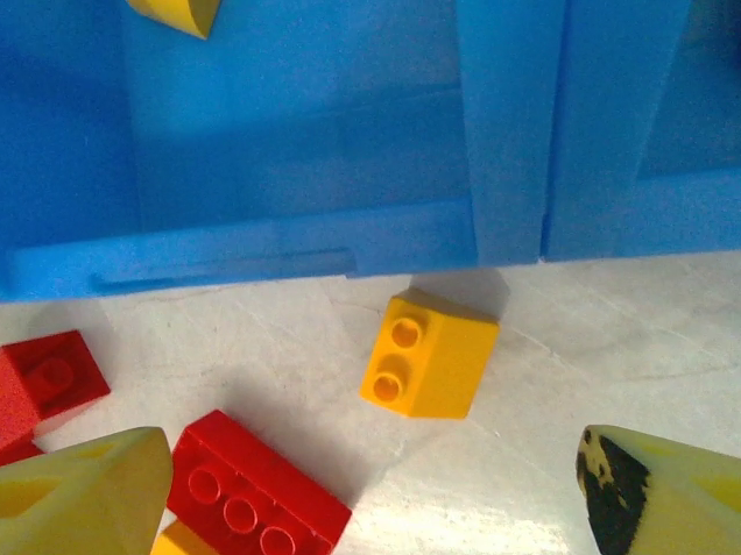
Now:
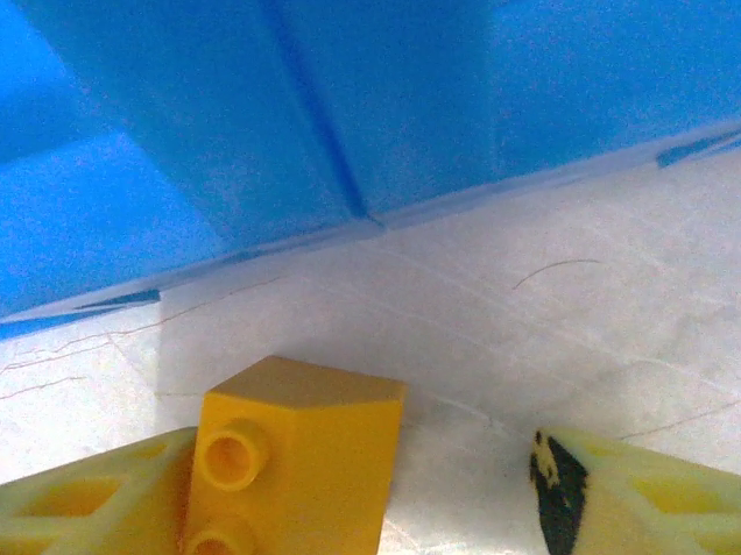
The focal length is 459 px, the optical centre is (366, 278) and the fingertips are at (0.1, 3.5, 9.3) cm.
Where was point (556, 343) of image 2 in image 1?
[606, 309]
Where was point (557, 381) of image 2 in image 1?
[601, 333]
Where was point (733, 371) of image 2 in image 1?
[725, 347]
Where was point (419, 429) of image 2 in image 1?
[503, 351]
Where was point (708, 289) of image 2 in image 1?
[719, 290]
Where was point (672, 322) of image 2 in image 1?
[689, 309]
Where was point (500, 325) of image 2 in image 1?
[570, 291]
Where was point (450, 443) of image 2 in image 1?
[521, 363]
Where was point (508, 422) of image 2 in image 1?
[563, 355]
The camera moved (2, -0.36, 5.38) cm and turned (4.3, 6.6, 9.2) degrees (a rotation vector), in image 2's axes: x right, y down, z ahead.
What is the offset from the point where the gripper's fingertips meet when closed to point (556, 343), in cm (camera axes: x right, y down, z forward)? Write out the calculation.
In image 1: (606, 309)
Lens distortion: small
Corrected for the turn = (606, 309) rotated by (-4.3, -6.6, -9.2) degrees = (548, 308)
Disparity in y = 308 − 343 = -35 px
Pixels from centre = 308 − 278 = 30 px
Depth = (focal length × move down − pixels from centre × move ahead) ÷ disparity = (459 × (-0.36) − 30 × 5.38) ÷ (-35) = (-165.24 − 161.4) ÷ (-35) = -326.64 ÷ (-35) = 9.3 cm
Right of the camera = (x − centre x) × depth ÷ focal length = (556 − 366) × 9.3 ÷ 459 = 3.8 cm
Down from the camera = (y − centre y) × depth ÷ focal length = (343 − 278) × 9.3 ÷ 459 = 1.3 cm
From the fingertips = (right, down, depth) − fingertips = (3.8, 1.3, 9.3) − (0.1, 3.5, 9.3) = (3.7, -2.2, 0.0) cm
Between the fingers? no
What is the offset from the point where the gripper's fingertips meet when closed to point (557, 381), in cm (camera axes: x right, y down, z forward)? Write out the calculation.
In image 1: (601, 333)
Lens distortion: small
Corrected for the turn = (601, 333) rotated by (-4.3, -6.6, -9.2) degrees = (548, 332)
Disparity in y = 332 − 381 = -49 px
Pixels from centre = 332 − 278 = 54 px
Depth = (focal length × move down − pixels from centre × move ahead) ÷ disparity = (459 × (-0.36) − 54 × 5.38) ÷ (-49) = (-165.24 − 290.52) ÷ (-49) = -455.76 ÷ (-49) = 9.3 cm
Right of the camera = (x − centre x) × depth ÷ focal length = (557 − 366) × 9.3 ÷ 459 = 3.9 cm
Down from the camera = (y − centre y) × depth ÷ focal length = (381 − 278) × 9.3 ÷ 459 = 2.1 cm
From the fingertips = (right, down, depth) − fingertips = (3.9, 2.1, 9.3) − (0.1, 3.5, 9.3) = (3.8, -1.4, 0.0) cm
Between the fingers? maybe
